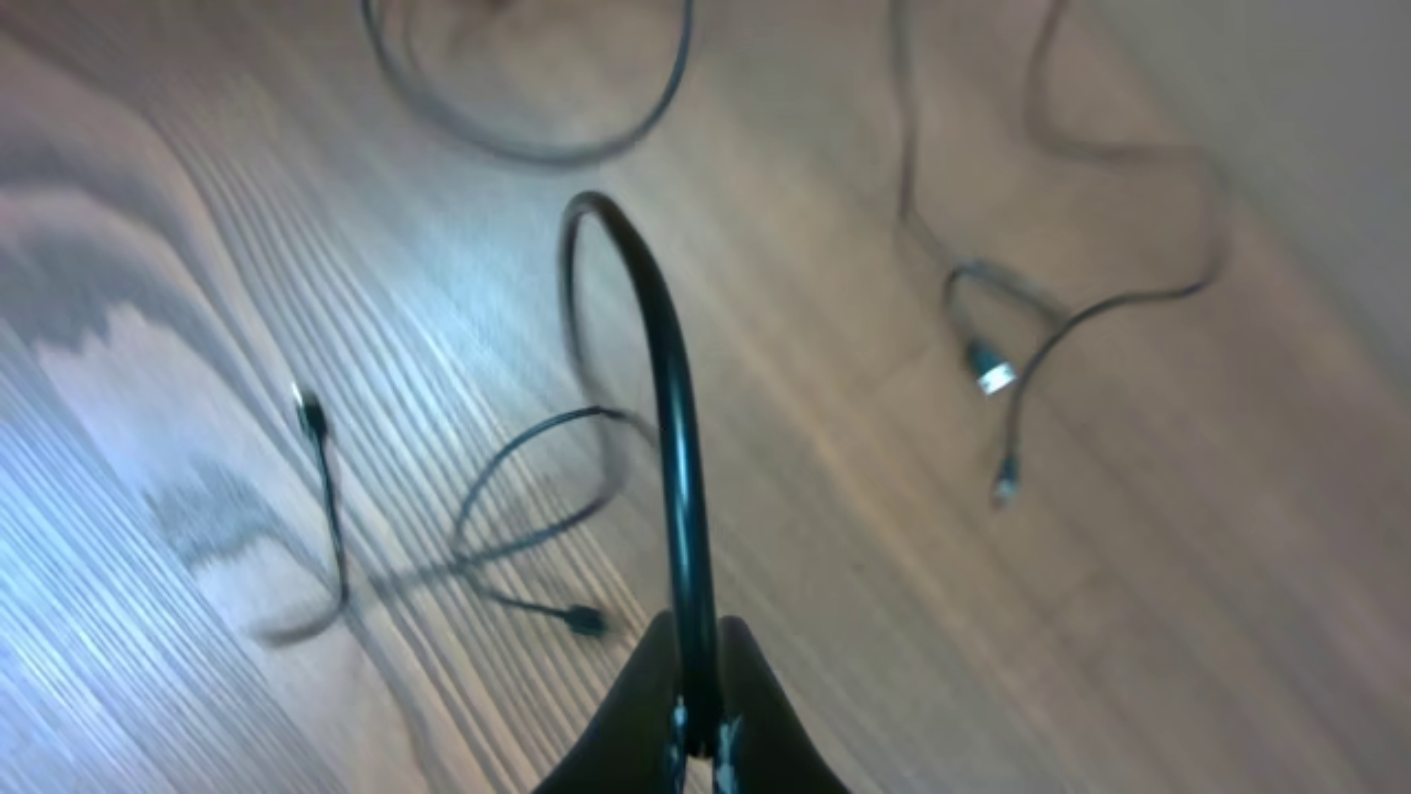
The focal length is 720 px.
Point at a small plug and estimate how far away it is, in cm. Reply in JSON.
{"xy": [993, 367], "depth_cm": 42.7}
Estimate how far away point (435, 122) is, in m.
0.389
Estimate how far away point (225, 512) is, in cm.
32.5
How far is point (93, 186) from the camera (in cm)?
34.4
